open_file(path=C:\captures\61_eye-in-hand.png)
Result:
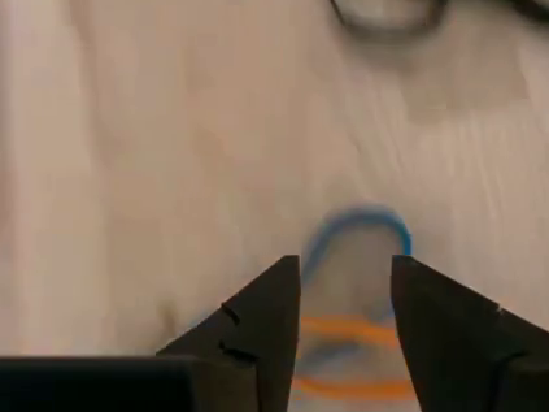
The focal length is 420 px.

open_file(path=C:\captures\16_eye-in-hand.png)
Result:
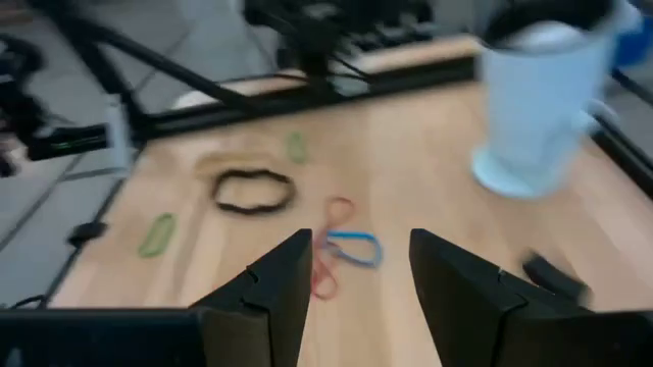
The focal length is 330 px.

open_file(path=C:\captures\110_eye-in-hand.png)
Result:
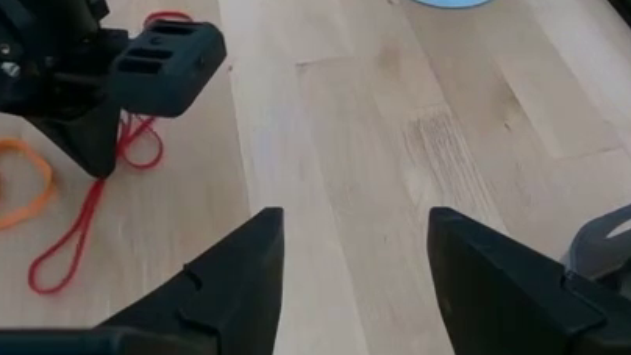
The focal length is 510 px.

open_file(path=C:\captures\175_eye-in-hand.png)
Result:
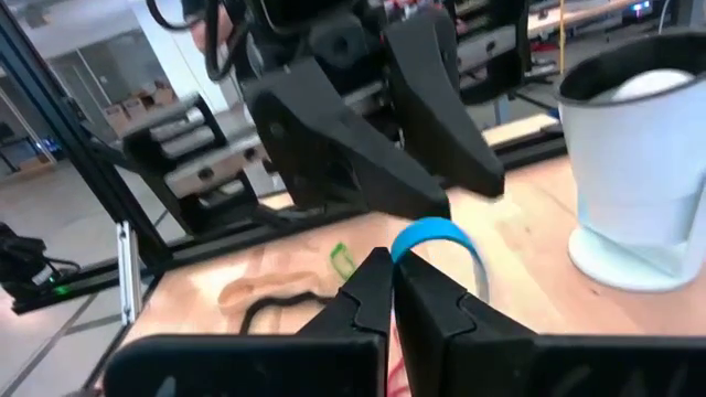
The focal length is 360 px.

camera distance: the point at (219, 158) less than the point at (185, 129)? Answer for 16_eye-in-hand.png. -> yes
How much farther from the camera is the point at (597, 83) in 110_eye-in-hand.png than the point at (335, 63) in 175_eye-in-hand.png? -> 7.5 inches
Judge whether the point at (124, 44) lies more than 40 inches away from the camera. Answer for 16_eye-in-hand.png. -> no
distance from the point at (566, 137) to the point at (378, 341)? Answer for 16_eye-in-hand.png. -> about 10.5 inches
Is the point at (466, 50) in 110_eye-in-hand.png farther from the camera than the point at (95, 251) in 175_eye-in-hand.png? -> no
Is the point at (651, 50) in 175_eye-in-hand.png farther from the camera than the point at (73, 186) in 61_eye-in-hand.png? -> yes
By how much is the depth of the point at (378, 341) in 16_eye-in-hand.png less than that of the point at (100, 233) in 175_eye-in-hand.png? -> 114.5 inches
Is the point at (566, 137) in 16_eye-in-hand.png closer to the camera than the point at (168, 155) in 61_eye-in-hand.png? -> no
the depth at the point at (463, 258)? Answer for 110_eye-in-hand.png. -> about 3.5 inches
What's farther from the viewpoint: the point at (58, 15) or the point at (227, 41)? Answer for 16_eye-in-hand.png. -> the point at (227, 41)
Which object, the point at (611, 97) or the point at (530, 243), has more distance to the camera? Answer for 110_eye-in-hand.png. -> the point at (611, 97)
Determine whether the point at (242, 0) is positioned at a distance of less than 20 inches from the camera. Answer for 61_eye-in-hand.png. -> yes
